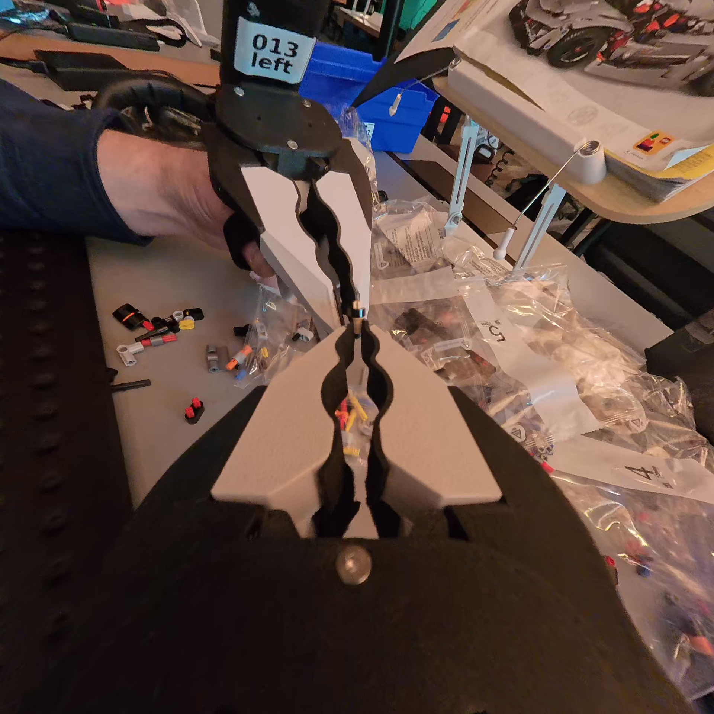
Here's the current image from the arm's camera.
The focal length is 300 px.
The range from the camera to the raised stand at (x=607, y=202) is 9 in.
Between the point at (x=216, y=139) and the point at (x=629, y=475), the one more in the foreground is the point at (x=216, y=139).
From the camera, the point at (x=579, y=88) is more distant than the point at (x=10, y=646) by 5 in.
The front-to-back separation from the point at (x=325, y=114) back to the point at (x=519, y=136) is 3 in.
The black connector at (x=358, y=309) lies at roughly 6 in from the camera.
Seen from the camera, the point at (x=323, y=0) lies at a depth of 6 in.
